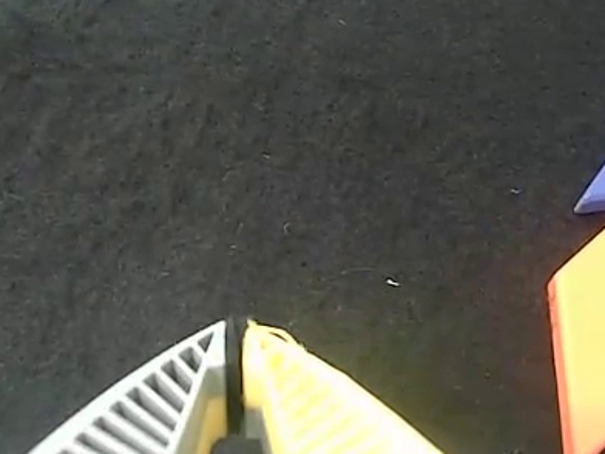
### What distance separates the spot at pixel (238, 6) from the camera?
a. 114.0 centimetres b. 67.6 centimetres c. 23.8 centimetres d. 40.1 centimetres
c

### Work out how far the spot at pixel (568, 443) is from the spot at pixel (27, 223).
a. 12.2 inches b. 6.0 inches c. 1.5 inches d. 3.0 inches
b

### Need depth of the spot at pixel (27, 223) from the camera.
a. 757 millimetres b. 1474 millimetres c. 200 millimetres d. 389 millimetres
c

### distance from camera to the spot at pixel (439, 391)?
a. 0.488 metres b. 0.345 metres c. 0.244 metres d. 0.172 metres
d

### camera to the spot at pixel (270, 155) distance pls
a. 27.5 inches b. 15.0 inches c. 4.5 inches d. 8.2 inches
d

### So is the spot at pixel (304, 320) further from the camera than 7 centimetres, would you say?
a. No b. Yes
b

